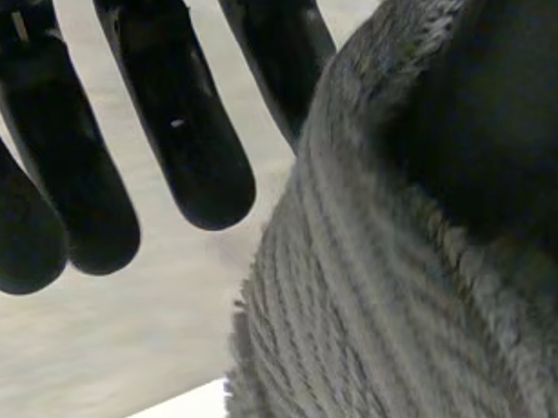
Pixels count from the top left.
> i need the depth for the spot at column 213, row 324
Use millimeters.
About 630 mm.
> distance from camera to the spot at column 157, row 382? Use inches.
About 24.0 in.
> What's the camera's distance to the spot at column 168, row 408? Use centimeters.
About 59.3 cm.
